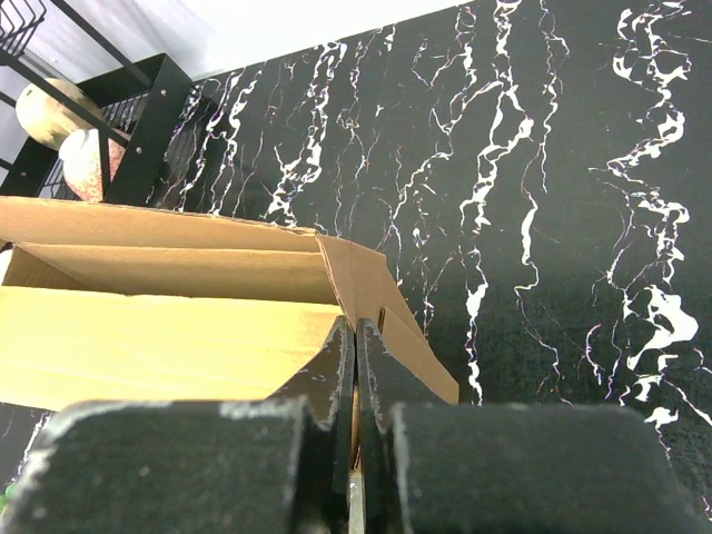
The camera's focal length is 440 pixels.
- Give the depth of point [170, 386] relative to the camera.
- 186mm
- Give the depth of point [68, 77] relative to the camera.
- 749mm
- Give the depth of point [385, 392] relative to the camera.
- 84mm
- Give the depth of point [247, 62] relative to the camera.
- 619mm
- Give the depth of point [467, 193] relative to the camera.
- 378mm
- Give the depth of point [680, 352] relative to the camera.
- 267mm
